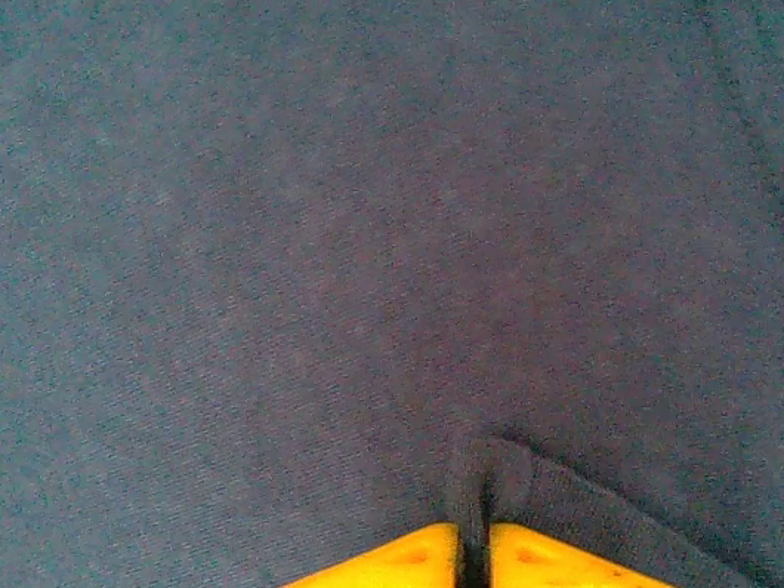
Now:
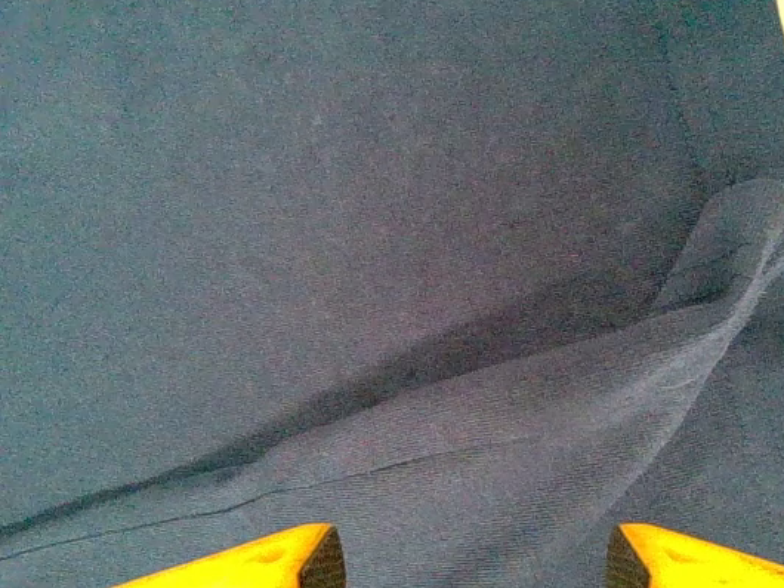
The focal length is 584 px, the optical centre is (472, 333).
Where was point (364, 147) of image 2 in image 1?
[243, 244]
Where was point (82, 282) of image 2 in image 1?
out of view
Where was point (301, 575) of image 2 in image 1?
on the gripper
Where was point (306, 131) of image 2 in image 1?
[149, 228]
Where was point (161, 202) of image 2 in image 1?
out of view
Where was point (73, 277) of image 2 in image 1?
out of view
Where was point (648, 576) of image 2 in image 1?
on the gripper
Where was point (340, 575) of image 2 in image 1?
on the gripper
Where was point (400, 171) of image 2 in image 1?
[305, 275]
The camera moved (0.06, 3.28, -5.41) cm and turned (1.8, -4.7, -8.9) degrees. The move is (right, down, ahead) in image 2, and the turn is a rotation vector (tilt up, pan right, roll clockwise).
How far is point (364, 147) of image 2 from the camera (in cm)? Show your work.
Match in image 1: (243, 244)
Lens distortion: small
Corrected for the turn = (243, 244) rotated by (-1.8, 4.7, 8.9) degrees = (312, 235)
Parallax in y = 235 − 147 = 88 px
Pixels from centre = 235 − 333 = -98 px
Depth = (focal length × move down − pixels from centre × move ahead) ÷ parallax = (584 × 3.28 − (-98) × (-5.41)) ÷ 88 = (1915.52 − 530.18) ÷ 88 = 1385.34 ÷ 88 = 15.7 cm
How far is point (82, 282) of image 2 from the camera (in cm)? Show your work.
Match in image 1: out of view, so can't triangulate
Estimated depth ≈ 18.2 cm
